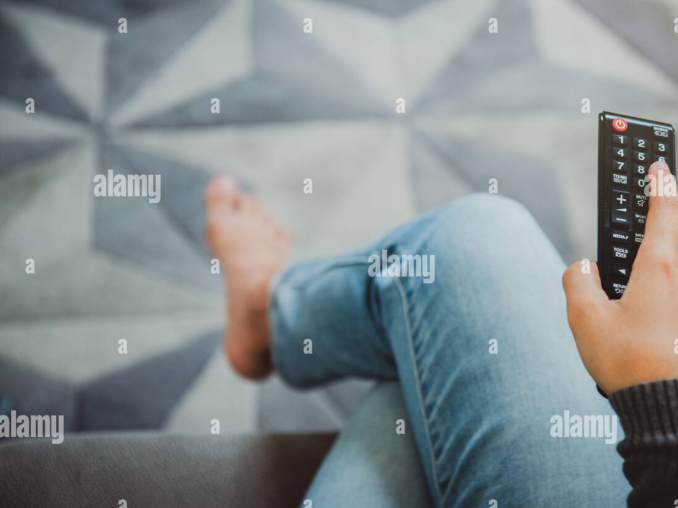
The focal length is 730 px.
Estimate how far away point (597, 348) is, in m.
0.495
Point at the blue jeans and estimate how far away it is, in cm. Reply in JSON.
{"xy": [450, 384], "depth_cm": 59.4}
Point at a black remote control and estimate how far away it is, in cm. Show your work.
Pixel: (625, 190)
Edges: (609, 296), (636, 118)
Span in pixels = sqrt((636 - 609)**2 + (296 - 118)**2) = 180 px
Real span ~ 12.8 cm
Distance from the camera = focal length * real span / span in pixels = 730 * 12.8 / 180 = 51.9 cm
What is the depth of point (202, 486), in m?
0.611
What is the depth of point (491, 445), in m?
0.575
